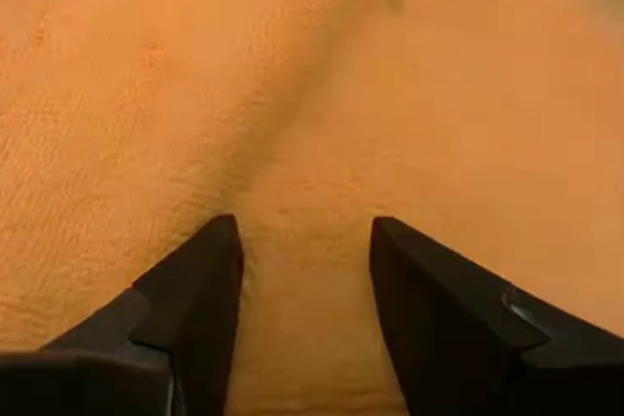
- Euclidean distance to the cloth at pixel (59, 55) from fingertips: 75 millimetres
